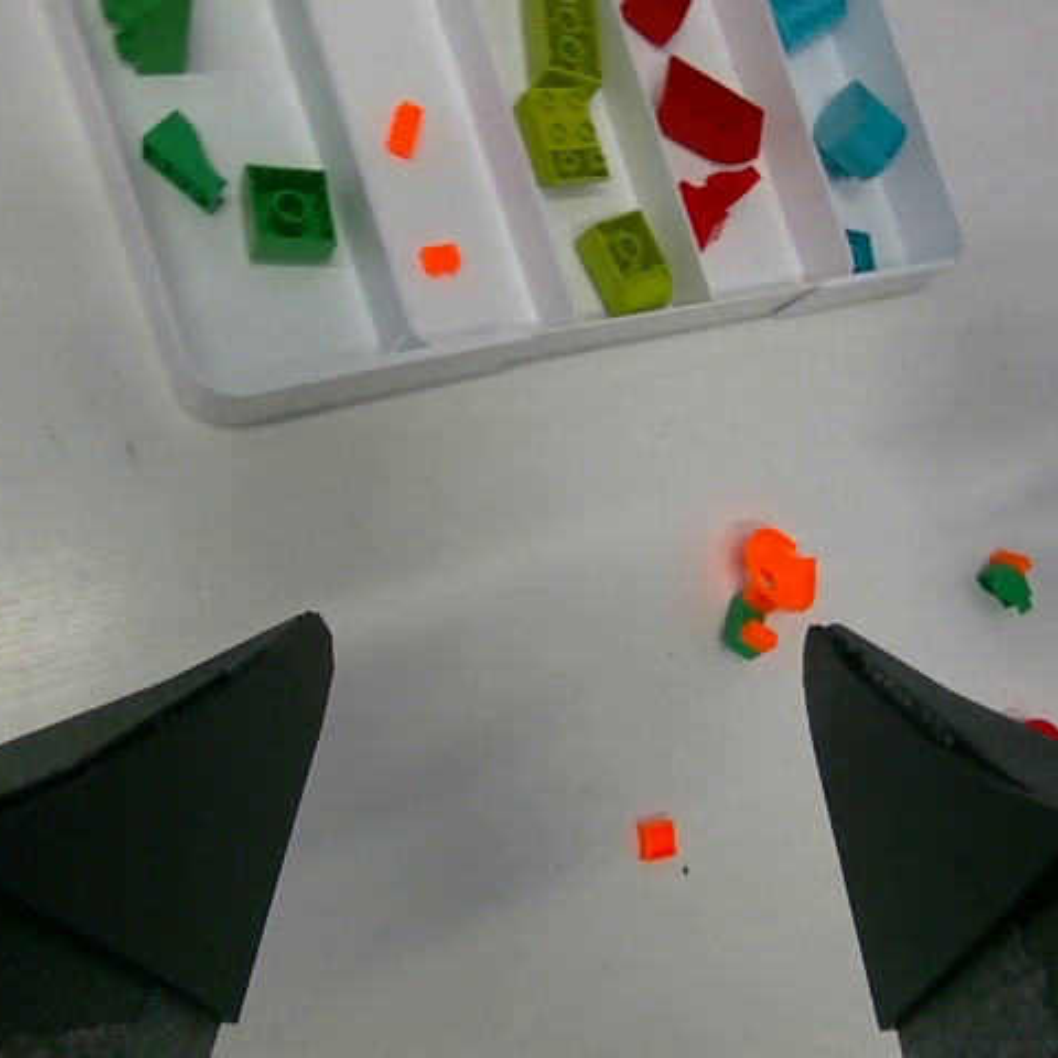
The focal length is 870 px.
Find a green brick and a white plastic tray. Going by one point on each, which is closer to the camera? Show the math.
Green brick: pixel (618, 252), depth: about 41.4 cm
White plastic tray: pixel (296, 82), depth: about 37.2 cm
Depths: 37.2 < 41.4
Closer: white plastic tray
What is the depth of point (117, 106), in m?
0.336
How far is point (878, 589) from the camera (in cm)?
49.9
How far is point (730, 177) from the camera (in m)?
0.467
